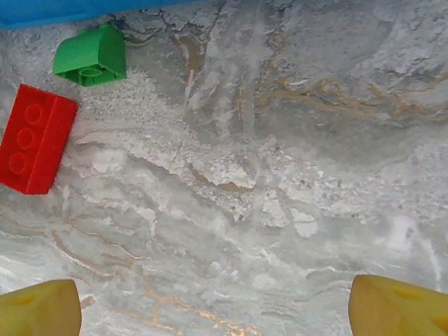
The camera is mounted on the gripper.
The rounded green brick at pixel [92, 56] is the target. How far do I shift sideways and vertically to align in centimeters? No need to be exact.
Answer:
left: 7 cm, then up: 3 cm
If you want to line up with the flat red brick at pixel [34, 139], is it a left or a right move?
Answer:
left
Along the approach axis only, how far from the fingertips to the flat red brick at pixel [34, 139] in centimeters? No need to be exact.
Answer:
15 cm
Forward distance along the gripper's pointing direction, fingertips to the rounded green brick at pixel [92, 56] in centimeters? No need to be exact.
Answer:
15 cm
